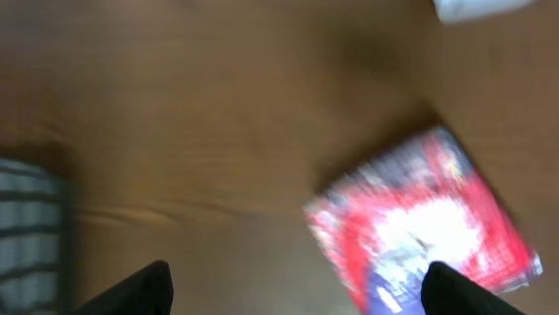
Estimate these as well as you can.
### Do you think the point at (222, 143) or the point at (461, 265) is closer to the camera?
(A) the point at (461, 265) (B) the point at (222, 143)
(A)

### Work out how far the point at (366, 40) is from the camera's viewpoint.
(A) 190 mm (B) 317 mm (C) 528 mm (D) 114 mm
(B)

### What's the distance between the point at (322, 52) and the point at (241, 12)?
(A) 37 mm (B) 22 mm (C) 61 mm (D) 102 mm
(D)

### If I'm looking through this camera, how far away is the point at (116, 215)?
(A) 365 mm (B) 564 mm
(A)

